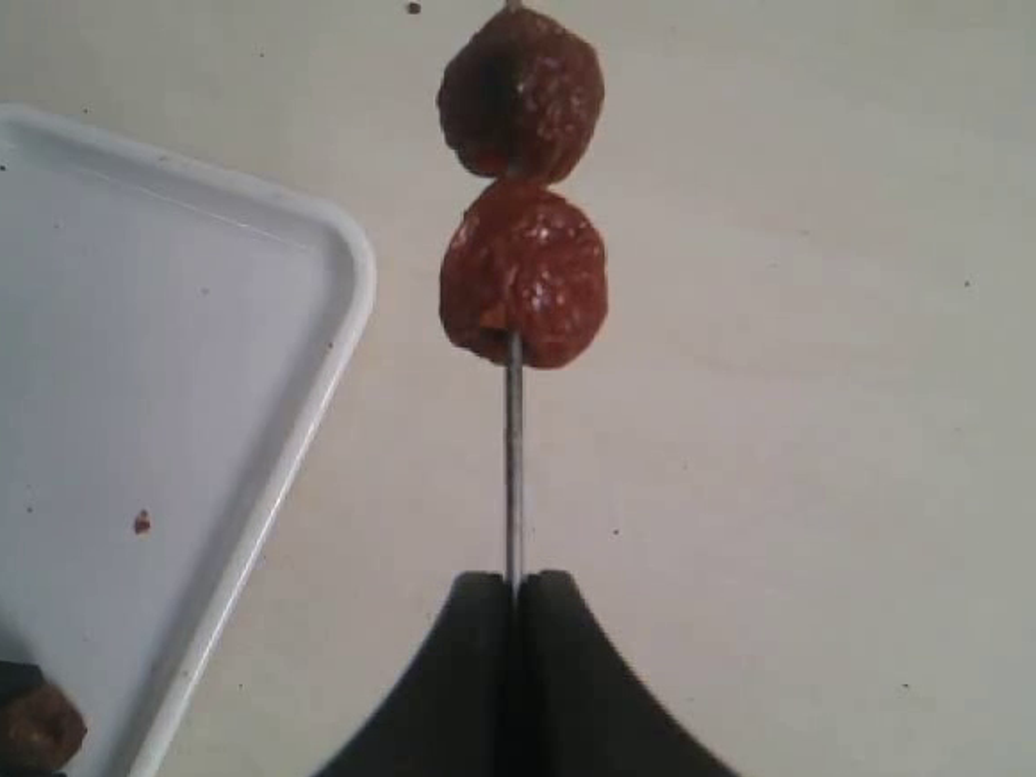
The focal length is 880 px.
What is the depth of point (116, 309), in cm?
29.7
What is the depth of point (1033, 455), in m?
0.217
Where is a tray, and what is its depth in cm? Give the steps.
Location: (205, 359)
Edge pixels: (156, 148), (156, 774)
Span in the image = 774 - 148 = 626 px
Actual span ≈ 19.9 cm
Distance from the camera = focal length · actual span / span in the image = 880 · 19.9 / 626 = 28.0 cm
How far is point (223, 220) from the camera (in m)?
0.296
